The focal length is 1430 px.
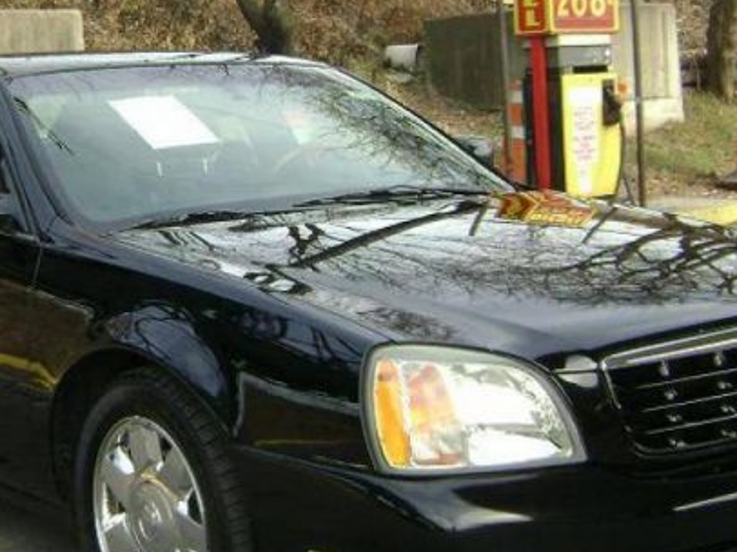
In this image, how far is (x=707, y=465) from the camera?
3.16m

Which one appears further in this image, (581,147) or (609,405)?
(581,147)

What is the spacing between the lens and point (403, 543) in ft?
9.62

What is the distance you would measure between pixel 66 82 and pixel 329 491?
6.31ft

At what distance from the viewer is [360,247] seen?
361 cm

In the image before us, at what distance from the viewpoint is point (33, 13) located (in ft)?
38.8

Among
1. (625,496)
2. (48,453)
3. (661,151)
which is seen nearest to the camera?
(625,496)

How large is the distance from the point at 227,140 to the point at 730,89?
43.8 ft

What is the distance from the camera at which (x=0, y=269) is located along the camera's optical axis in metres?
3.91

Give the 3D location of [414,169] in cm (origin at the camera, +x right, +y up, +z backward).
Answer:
(14, 34, -453)

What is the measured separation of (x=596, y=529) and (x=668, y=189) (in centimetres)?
1077

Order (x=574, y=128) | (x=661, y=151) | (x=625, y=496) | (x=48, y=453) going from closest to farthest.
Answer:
1. (x=625, y=496)
2. (x=48, y=453)
3. (x=574, y=128)
4. (x=661, y=151)

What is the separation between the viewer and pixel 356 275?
3366 mm

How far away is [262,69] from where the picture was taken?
15.8ft

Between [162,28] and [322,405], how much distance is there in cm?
1342

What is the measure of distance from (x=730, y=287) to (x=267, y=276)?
3.60 feet

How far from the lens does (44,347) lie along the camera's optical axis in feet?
12.1

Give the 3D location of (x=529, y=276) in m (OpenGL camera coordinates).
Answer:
(0.38, 0.00, -3.42)

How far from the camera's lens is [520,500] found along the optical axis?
2957 mm

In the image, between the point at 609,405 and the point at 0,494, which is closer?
the point at 609,405

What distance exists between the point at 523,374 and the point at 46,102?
1921 mm

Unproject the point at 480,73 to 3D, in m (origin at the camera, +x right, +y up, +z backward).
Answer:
(1.19, 2.17, -15.38)

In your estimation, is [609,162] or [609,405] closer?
[609,405]
